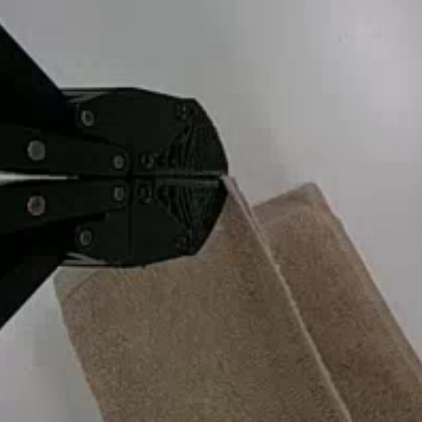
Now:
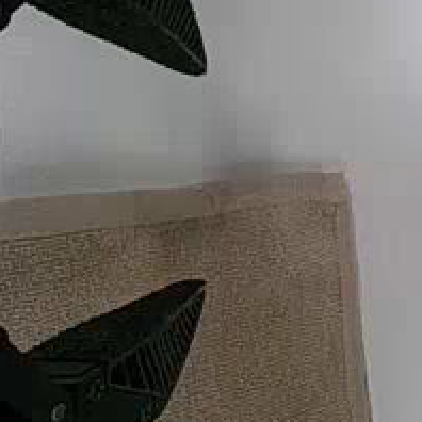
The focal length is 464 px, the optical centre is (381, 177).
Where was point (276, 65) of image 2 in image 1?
[210, 18]
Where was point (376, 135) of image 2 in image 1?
[293, 42]
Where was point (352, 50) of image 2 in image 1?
out of view
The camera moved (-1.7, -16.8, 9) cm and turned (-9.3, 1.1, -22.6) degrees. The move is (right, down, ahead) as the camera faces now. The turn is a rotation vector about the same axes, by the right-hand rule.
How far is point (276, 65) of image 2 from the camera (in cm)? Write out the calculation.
Same point in image 1: (210, 18)
Lens distortion: small
Corrected for the turn = (210, 18) rotated by (9.3, -1.1, 22.6) degrees = (282, -134)
Parallax in y = -134 - 65 = -199 px
Pixels from centre = -134 - 177 = -311 px
Depth = (focal length * move down - pixels from centre * move ahead) / parallax = (464 * (-16.8) - (-311) * 9) / (-199) = (-7795.2 - (-2799)) / (-199) = -4996.2 / (-199) = 25.1 cm
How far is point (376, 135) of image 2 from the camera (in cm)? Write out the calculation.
Same point in image 1: (293, 42)
Lens distortion: small
Corrected for the turn = (293, 42) rotated by (9.3, -1.1, 22.6) degrees = (356, -71)
Parallax in y = -71 - 135 = -206 px
Pixels from centre = -71 - 177 = -248 px
Depth = (focal length * move down - pixels from centre * move ahead) / parallax = (464 * (-16.8) - (-248) * 9) / (-206) = (-7795.2 - (-2232)) / (-206) = -5563.2 / (-206) = 27.0 cm
